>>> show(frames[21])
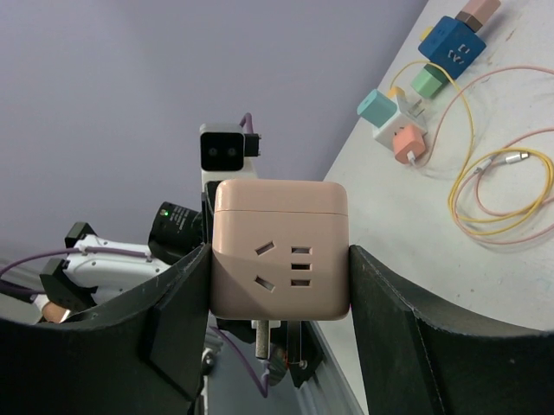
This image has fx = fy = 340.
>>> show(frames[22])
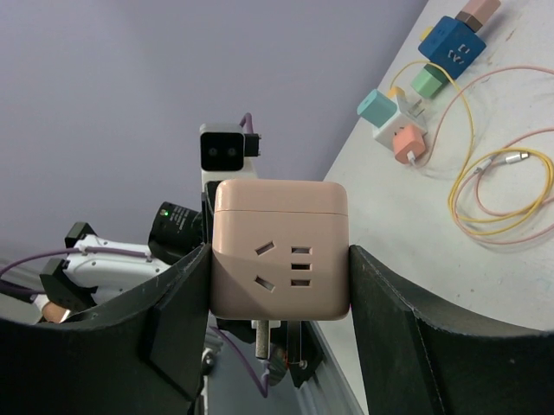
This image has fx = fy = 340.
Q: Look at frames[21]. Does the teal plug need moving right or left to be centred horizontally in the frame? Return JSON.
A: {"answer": "left"}
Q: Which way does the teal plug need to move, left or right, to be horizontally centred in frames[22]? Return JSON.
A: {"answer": "left"}
